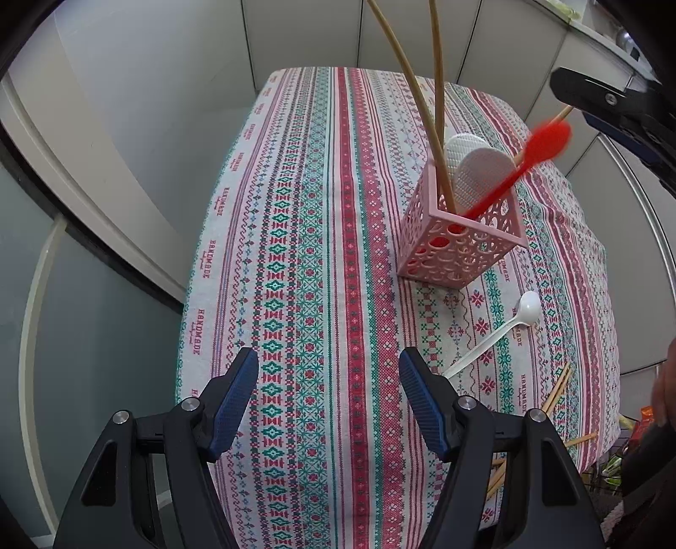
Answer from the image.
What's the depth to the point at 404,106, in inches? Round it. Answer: 14 in.
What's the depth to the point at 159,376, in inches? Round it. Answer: 11 in.
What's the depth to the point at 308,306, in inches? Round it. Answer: 9 in.
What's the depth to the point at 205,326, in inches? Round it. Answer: 8 in.
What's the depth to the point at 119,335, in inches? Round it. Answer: 8 in.
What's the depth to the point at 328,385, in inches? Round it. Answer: 8 in.
